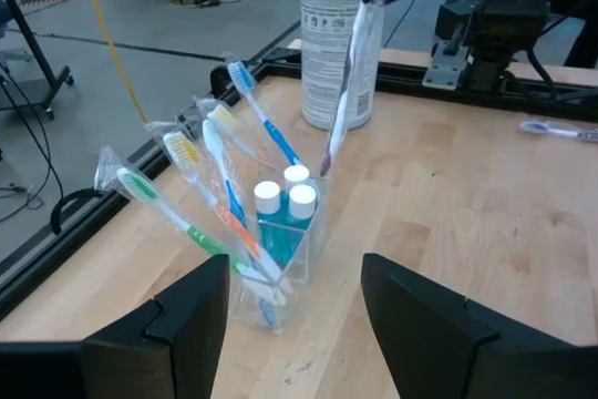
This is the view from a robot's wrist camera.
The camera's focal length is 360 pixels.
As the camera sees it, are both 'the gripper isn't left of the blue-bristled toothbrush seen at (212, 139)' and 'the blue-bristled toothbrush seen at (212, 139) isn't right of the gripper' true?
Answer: yes
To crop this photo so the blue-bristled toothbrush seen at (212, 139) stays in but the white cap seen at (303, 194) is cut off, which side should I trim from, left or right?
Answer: right
